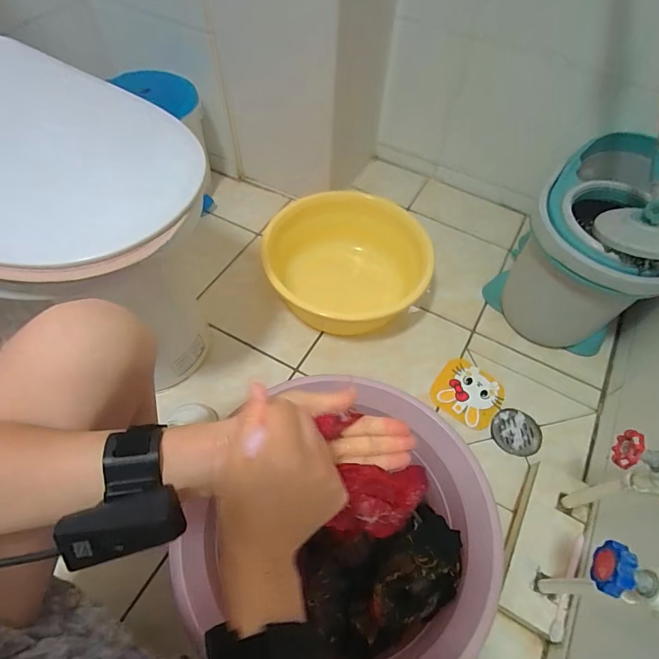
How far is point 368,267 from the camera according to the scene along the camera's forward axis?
103.7cm

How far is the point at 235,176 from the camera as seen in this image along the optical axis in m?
1.282

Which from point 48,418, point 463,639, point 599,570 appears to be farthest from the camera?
point 463,639

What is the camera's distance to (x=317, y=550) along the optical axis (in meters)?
0.558

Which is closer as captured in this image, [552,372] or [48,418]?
[48,418]

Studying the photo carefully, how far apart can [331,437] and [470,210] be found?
3.738 ft

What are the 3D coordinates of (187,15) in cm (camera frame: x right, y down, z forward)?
(-33.2, -72.5, 100.9)

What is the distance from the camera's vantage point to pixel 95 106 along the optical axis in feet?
2.119

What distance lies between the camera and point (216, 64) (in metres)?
1.129

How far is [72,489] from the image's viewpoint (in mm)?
263

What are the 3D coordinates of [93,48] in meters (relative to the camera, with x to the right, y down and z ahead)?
(-0.591, -0.694, 1.070)

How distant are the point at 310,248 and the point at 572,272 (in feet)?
1.885

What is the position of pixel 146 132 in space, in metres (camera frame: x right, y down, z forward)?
(-0.279, -0.295, 0.639)

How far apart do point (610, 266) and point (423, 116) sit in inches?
30.78

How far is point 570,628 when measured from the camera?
0.581 metres

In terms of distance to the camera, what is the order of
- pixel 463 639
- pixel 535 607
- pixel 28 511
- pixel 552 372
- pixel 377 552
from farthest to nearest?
pixel 552 372, pixel 535 607, pixel 377 552, pixel 463 639, pixel 28 511

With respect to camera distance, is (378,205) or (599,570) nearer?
(599,570)

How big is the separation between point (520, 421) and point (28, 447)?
0.864 metres

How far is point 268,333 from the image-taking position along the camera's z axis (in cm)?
96.0

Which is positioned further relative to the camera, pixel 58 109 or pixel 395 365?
pixel 395 365

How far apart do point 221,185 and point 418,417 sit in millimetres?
970

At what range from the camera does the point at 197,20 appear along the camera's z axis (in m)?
1.012

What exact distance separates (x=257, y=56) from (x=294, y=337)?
2.452 feet
